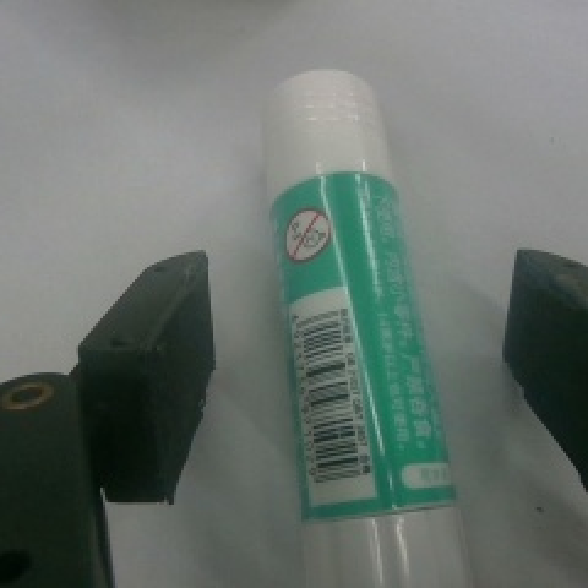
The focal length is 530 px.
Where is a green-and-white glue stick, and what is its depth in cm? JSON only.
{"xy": [383, 535], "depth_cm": 7.3}
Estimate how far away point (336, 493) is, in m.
0.076
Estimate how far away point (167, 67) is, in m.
0.139
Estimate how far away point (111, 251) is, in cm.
11.8
